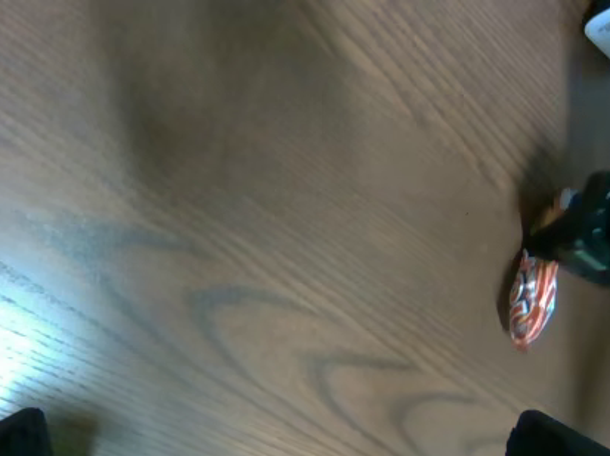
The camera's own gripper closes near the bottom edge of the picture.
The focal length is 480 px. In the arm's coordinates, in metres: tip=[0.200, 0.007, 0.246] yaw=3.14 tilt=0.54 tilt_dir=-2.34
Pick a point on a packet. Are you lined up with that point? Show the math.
Packet: pixel (532, 295)
Going straight down, the gripper lands at: (132, 287)
Offset right in the picture ≈ 0.356 m
Offset up in the picture ≈ -0.017 m
Picture right, in the arm's axes = (cos(yaw), sin(yaw)) = (cos(3.14), sin(3.14)) = (-1.000, 0.002)
Picture up, in the arm's axes = (-sin(yaw), cos(yaw)) = (-0.002, -1.000)
Move = offset right * picture right + offset up * picture up = 0.356 * (-1.000, 0.002) + (-0.017) * (-0.002, -1.000) = (-0.356, 0.018) m
Target = tip + move = (0.200, 0.007) + (-0.356, 0.018) = (-0.156, 0.025) m
Length of the move = sqrt((-0.356)^2 + 0.018^2) = 0.356 m
Lined up (within 0.02 m)? 0.356 >= 0.02, so no
